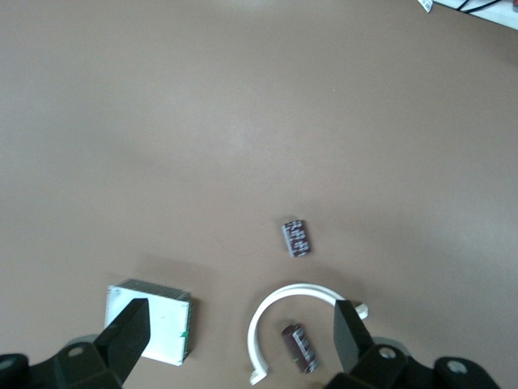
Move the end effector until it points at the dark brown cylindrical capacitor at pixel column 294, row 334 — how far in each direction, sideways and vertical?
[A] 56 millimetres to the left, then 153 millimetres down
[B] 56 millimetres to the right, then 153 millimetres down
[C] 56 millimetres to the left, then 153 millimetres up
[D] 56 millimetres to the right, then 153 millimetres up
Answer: [B] 56 millimetres to the right, then 153 millimetres down
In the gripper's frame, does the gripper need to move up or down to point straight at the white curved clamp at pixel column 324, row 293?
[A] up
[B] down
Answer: [B] down
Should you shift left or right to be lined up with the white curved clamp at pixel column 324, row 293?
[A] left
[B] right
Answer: [B] right
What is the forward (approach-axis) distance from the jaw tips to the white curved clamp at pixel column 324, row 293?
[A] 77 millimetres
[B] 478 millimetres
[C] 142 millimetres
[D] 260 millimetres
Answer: [D] 260 millimetres
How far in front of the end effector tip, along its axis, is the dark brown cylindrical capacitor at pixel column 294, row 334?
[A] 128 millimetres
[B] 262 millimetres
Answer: [B] 262 millimetres
